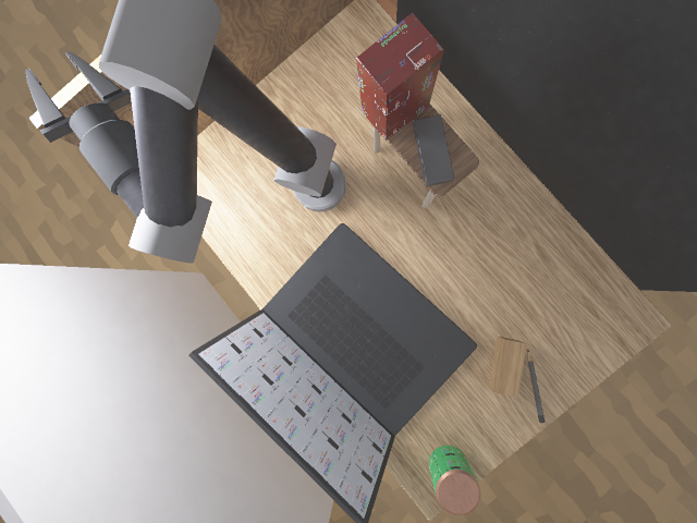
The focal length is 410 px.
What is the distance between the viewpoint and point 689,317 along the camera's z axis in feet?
5.009

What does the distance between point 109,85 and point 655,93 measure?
2.467ft

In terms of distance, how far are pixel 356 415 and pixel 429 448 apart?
6.51 inches

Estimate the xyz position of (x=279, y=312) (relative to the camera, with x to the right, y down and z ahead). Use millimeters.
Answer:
(-138, 101, 813)

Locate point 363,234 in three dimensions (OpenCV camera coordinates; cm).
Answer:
(3.0, -5.4, 81.9)

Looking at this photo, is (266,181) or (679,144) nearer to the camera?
(679,144)

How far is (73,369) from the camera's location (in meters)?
0.762

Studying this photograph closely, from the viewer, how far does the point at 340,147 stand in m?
0.832

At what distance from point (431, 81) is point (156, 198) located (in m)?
0.391

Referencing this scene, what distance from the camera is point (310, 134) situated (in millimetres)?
624

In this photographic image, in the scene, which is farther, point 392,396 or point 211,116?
point 392,396

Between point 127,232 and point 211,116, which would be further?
point 127,232

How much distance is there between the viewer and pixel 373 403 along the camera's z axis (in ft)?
2.590

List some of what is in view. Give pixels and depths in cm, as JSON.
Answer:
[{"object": "can", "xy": [453, 481], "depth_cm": 67.6}, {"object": "laptop", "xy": [338, 365], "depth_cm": 79.9}, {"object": "block", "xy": [432, 150], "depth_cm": 63.3}]

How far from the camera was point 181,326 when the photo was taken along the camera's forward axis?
122.3 centimetres

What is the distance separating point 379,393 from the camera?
788 millimetres

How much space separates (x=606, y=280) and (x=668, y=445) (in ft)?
3.936

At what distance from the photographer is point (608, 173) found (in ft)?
2.600
